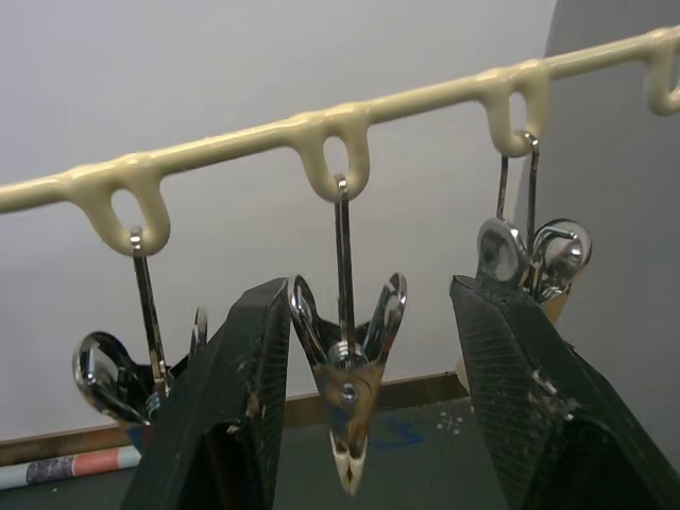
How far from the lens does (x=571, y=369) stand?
63 mm

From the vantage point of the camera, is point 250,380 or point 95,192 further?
point 95,192

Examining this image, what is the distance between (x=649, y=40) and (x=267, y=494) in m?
0.15

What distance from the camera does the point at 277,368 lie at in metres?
0.08

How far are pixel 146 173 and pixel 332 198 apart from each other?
45 mm

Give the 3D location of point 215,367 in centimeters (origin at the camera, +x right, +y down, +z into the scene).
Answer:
(-2.0, 1.9, 6.7)

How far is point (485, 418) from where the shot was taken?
8.2 cm

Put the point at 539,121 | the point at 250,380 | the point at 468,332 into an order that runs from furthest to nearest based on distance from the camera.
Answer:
the point at 539,121 > the point at 468,332 > the point at 250,380

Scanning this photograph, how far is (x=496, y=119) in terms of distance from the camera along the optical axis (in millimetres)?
125

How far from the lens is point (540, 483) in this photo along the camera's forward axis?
0.06m

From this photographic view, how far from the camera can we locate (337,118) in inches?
4.15

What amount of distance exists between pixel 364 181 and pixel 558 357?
6.4 centimetres

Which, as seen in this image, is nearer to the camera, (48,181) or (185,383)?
(185,383)

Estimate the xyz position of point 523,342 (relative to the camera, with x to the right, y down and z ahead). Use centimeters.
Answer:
(3.0, 1.5, 6.8)

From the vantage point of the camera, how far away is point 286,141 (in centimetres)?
10.6

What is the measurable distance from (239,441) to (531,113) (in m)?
0.12

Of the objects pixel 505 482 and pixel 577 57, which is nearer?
pixel 505 482

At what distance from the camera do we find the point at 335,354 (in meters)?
0.11

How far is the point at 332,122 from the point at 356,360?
6.1 cm

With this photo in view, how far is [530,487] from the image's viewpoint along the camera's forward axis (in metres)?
0.07

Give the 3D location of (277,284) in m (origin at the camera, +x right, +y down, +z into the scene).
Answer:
(-0.013, 0.007, 0.093)

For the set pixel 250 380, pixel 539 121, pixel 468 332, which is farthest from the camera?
pixel 539 121

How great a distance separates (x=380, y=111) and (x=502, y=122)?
0.137 feet
